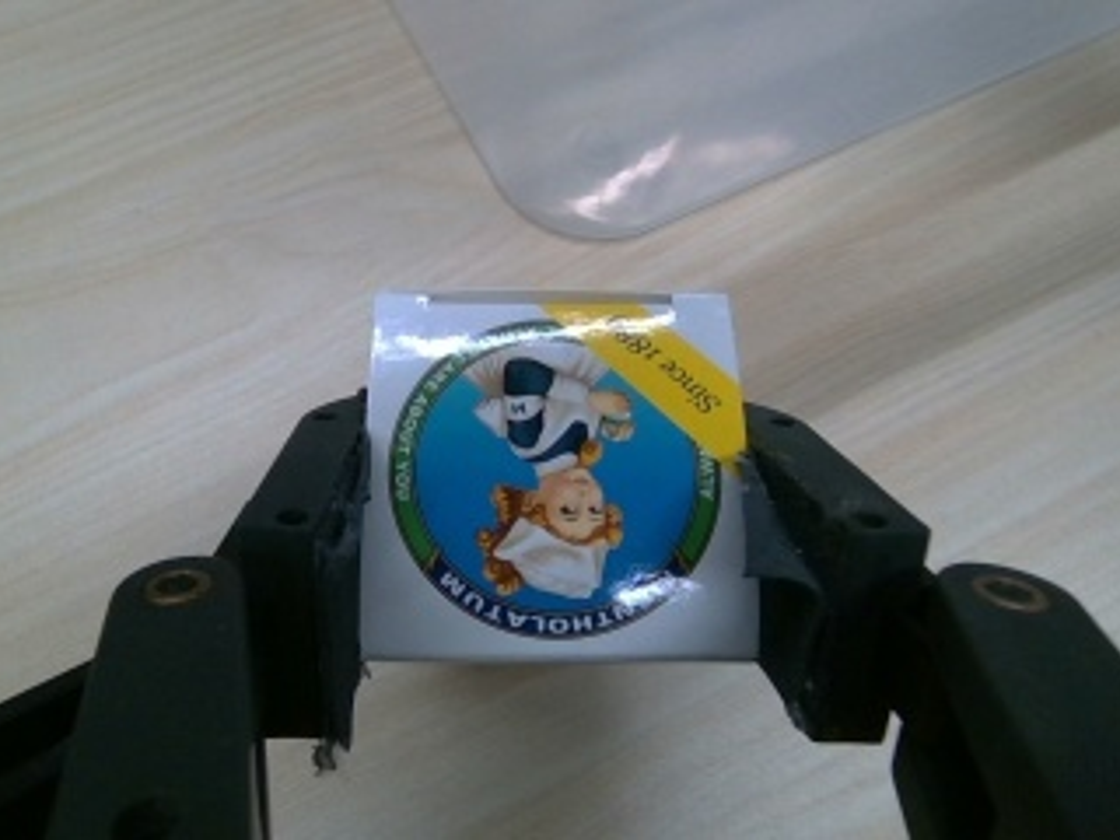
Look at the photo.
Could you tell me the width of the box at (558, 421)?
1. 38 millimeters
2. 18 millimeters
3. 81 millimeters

1

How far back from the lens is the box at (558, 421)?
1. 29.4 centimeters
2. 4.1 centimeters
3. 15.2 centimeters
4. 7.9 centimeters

4

